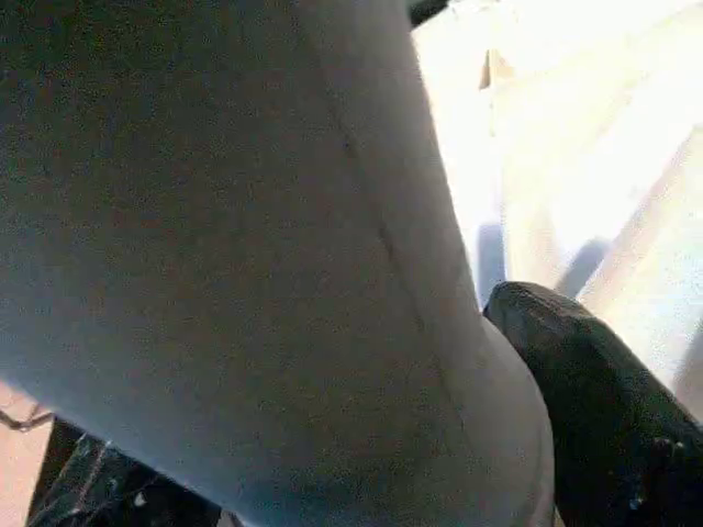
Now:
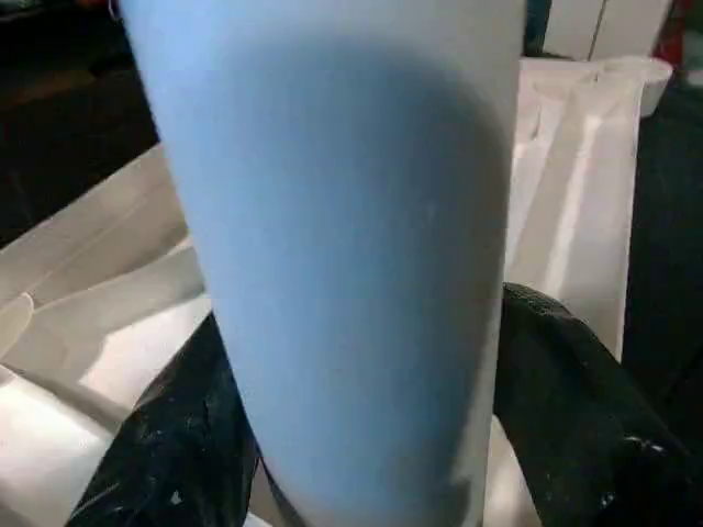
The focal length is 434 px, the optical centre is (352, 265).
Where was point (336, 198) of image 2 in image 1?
out of view
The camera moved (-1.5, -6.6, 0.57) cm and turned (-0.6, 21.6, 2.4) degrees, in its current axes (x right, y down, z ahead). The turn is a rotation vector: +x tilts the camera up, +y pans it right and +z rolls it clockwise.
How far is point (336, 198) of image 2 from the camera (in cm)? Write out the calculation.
Match in image 1: out of view, so can't triangulate
Depth ≈ 4.6 cm
